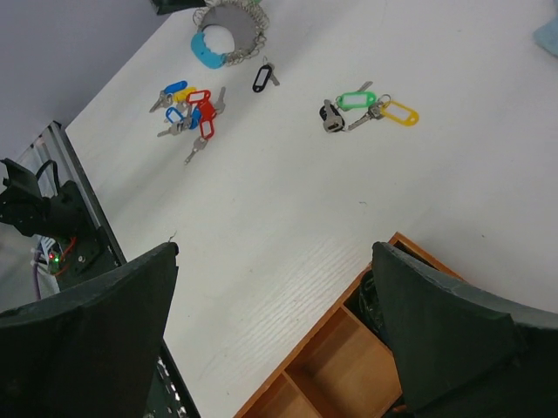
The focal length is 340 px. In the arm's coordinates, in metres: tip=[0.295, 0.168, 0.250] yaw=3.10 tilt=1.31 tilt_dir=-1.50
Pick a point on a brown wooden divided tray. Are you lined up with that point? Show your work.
Brown wooden divided tray: at (340, 372)
Where the gripper would land if lowered straight down: (360, 301)
Error right in the picture ≈ -0.032 m
Error up in the picture ≈ -0.062 m
Picture right, in the arm's axes = (cos(yaw), sin(yaw)) = (cos(3.10), sin(3.10)) = (-0.999, 0.042)
Picture up, in the arm's axes = (-sin(yaw), cos(yaw)) = (-0.042, -0.999)
Move = error right × picture right + error up × picture up = -0.032 × (-0.999, 0.042) + (-0.062) × (-0.042, -0.999) = (0.035, 0.061) m
Goal = tip + move = (0.295, 0.168) + (0.035, 0.061) = (0.330, 0.229) m
Length of the move = √(0.035² + 0.061²) = 0.070 m
Lined up (within 0.02 m)? 0.070 ≥ 0.02, so no
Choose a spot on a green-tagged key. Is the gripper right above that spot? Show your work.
Green-tagged key: at (357, 99)
Where the gripper would land if lowered straight down: (360, 301)
Error right in the picture ≈ 0.015 m
Error up in the picture ≈ 0.261 m
Picture right, in the arm's axes = (cos(yaw), sin(yaw)) = (cos(3.10), sin(3.10)) = (-0.999, 0.042)
Picture up, in the arm's axes = (-sin(yaw), cos(yaw)) = (-0.042, -0.999)
Move = error right × picture right + error up × picture up = 0.015 × (-0.999, 0.042) + 0.261 × (-0.042, -0.999) = (-0.026, -0.260) m
Goal = tip + move = (0.295, 0.168) + (-0.026, -0.260) = (0.269, -0.092) m
Length of the move = √((-0.026)² + (-0.260)²) = 0.261 m
Lined up (within 0.02 m)? 0.261 ≥ 0.02, so no
